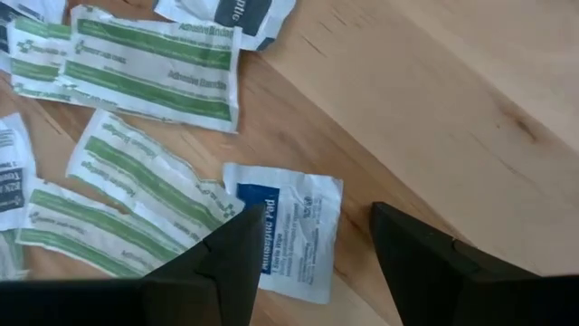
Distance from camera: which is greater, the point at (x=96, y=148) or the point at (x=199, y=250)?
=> the point at (x=96, y=148)
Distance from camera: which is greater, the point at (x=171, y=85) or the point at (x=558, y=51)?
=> the point at (x=171, y=85)
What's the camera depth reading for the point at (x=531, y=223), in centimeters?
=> 9.7 cm
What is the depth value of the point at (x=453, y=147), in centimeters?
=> 10.1 cm
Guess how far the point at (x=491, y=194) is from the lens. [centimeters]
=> 9.9 cm
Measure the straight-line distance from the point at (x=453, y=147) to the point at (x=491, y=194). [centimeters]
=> 2.0 cm
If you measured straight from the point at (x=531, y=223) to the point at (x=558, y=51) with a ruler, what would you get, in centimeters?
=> 5.6 cm
